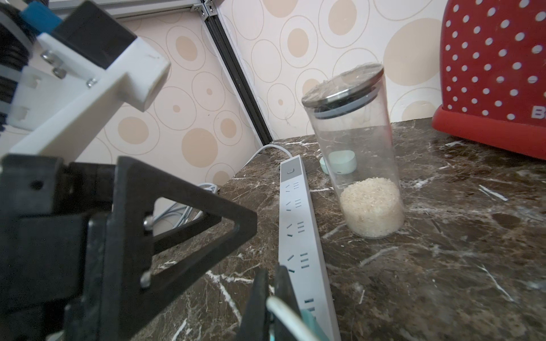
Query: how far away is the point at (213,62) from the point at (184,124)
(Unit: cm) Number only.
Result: 20.3
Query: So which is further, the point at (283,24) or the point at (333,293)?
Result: point at (283,24)
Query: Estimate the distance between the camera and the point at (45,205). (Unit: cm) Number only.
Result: 6.5
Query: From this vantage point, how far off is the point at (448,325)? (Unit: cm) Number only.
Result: 13.3
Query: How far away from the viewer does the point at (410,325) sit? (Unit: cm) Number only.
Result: 14.1
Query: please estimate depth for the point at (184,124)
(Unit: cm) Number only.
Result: 51.2
